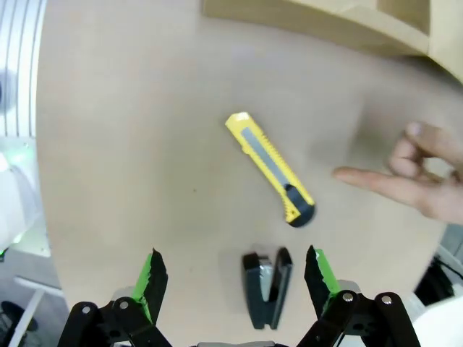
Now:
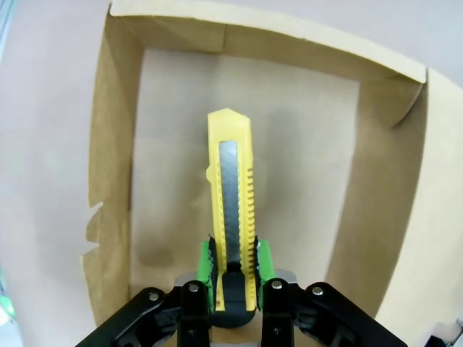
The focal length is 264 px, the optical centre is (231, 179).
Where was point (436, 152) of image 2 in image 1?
out of view
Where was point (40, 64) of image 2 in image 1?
out of view
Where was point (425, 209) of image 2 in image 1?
out of view
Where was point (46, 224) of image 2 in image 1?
out of view
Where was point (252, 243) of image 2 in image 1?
moved
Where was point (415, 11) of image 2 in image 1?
out of view
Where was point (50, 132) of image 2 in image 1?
out of view
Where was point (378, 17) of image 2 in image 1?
out of view
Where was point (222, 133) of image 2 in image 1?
moved
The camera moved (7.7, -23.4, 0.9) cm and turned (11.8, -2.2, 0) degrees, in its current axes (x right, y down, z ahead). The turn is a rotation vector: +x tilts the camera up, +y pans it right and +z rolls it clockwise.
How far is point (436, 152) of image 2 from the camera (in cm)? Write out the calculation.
Same point in image 1: out of view, so can't triangulate
Depth by eye ≈ 12.8 cm
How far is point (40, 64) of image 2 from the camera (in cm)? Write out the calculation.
Same point in image 1: out of view, so can't triangulate
Depth by eye ≈ 17.7 cm
